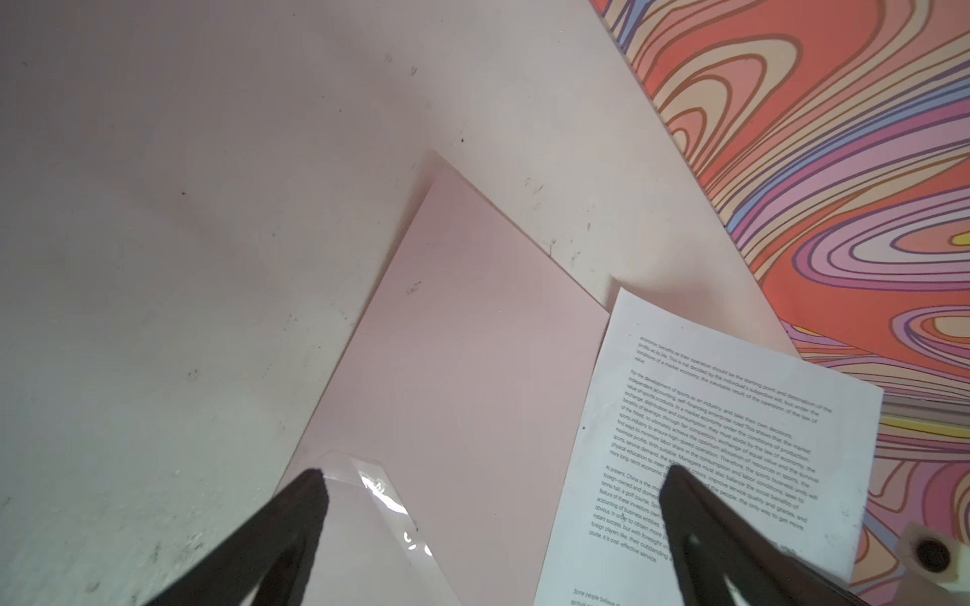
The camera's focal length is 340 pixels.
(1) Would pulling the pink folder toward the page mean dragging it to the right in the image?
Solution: Yes.
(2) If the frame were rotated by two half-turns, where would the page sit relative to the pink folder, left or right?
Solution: Right.
